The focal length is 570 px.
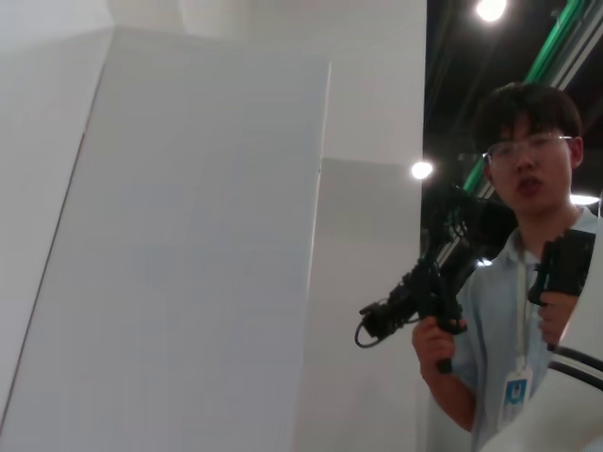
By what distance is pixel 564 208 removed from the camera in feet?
3.455

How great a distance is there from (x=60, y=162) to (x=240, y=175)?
0.262m

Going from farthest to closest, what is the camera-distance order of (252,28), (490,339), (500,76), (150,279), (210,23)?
(500,76) > (252,28) > (210,23) > (490,339) > (150,279)

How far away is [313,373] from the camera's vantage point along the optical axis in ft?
5.617

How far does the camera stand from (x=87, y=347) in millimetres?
775

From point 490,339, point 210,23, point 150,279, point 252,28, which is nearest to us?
point 150,279

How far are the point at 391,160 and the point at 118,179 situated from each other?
1323 millimetres

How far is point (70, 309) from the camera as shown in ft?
2.592

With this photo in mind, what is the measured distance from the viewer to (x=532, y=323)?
1007mm

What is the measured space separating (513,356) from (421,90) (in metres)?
1.413

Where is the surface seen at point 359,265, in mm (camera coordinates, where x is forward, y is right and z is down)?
(1872, 210, 119)

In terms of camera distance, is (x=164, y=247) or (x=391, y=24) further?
(x=391, y=24)

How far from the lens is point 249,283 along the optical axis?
0.843 meters

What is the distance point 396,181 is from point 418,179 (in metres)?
0.084

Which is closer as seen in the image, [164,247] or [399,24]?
[164,247]

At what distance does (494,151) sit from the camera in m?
1.077

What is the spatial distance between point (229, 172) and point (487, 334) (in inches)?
22.55

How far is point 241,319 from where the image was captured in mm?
822

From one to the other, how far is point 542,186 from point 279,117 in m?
0.491

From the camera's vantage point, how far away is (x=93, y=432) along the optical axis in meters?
0.737

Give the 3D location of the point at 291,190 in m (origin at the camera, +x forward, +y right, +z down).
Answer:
(0.913, -0.006, -0.061)

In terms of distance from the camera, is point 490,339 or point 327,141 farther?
point 327,141

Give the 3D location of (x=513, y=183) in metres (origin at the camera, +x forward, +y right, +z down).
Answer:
(1.060, 0.400, -0.084)
